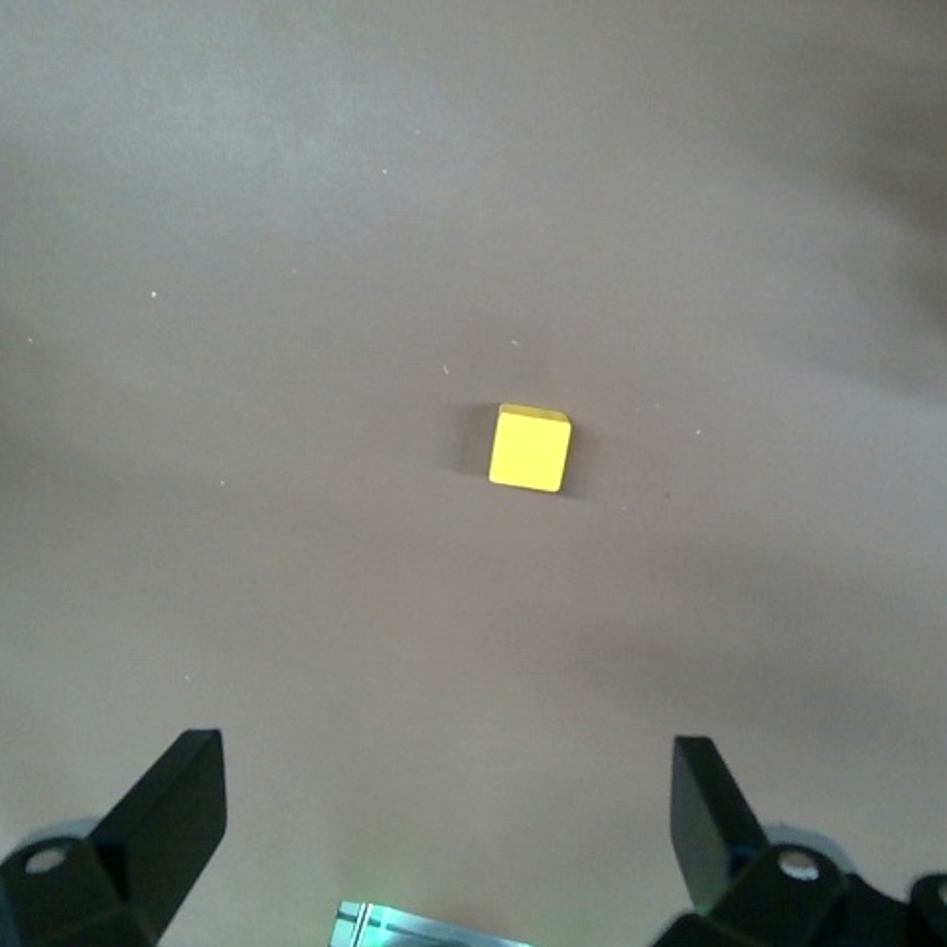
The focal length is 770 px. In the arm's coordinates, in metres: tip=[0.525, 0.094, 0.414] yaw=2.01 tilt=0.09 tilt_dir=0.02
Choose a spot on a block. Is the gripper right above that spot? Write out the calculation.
Block: pixel (533, 446)
Where the gripper would land: (505, 455)
Offset right in the image ≈ 0.020 m
Offset up in the image ≈ 0.006 m
Image right, in the arm's axes = (cos(yaw), sin(yaw)) = (cos(2.01), sin(2.01)) = (-0.425, 0.905)
Image up, in the arm's axes = (-sin(yaw), cos(yaw)) = (-0.905, -0.425)
Move = offset right × image right + offset up × image up = 0.020 × (-0.425, 0.905) + 0.006 × (-0.905, -0.425) = (-0.014, 0.016) m
Target = tip + move = (0.525, 0.094) + (-0.014, 0.016) = (0.511, 0.110) m
Length of the move = √((-0.014)² + 0.016²) = 0.021 m
Lined up (within 0.02 m)? 0.021 ≥ 0.02, so no
